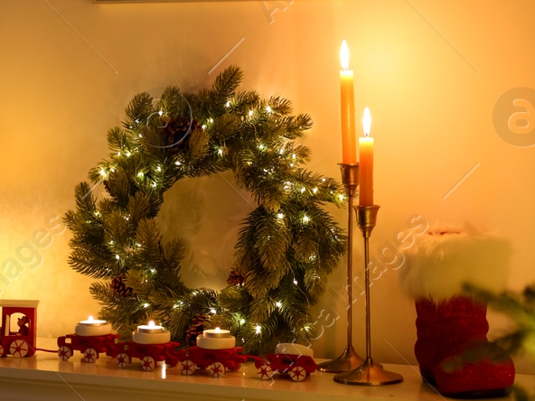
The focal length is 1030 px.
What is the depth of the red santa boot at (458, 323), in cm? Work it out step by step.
Endpoints: (456, 231), (462, 397)
Physical size ≈ 27.1 cm
Apparent size = sqrt((462 - 456)^2 + (397 - 231)^2) = 166 px
Depth = focal length * physical size / apparent size = 1030 * 27.1 / 166 = 168.2 cm
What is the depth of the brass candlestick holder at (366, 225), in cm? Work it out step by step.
Endpoints: (358, 205), (382, 385)
Physical size ≈ 31.8 cm
Apparent size = sqrt((382 - 358)^2 + (385 - 205)^2) = 182 px
Depth = focal length * physical size / apparent size = 1030 * 31.8 / 182 = 180.0 cm
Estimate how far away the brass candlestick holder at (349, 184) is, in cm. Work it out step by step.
Endpoints: (356, 162), (335, 374)
Physical size ≈ 39.4 cm
Apparent size = sqrt((356 - 335)^2 + (374 - 162)^2) = 213 px
Depth = focal length * physical size / apparent size = 1030 * 39.4 / 213 = 190.5 cm
